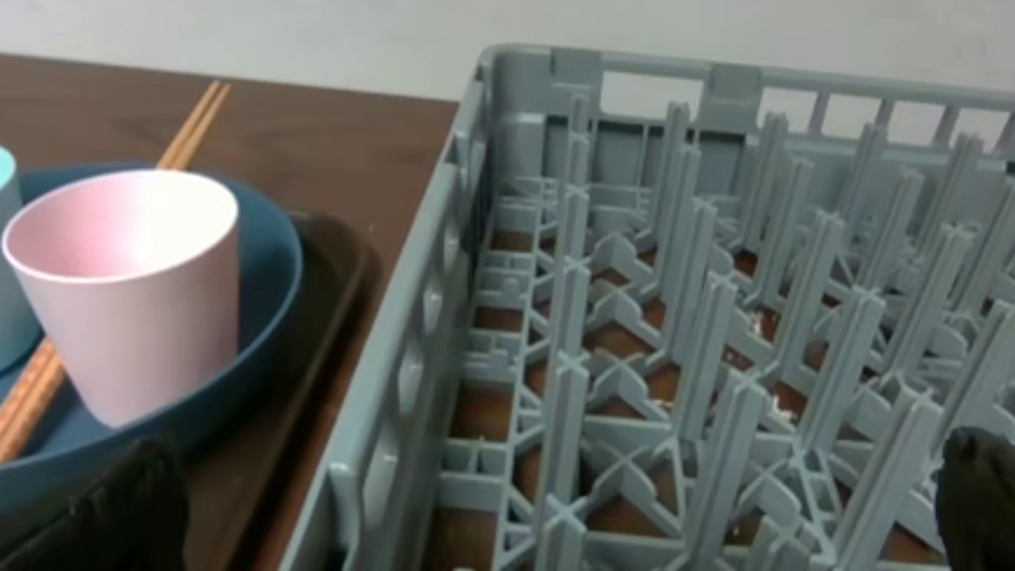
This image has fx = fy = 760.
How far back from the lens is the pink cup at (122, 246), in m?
roughly 0.304 metres
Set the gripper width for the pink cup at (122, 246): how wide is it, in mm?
roughly 71 millimetres
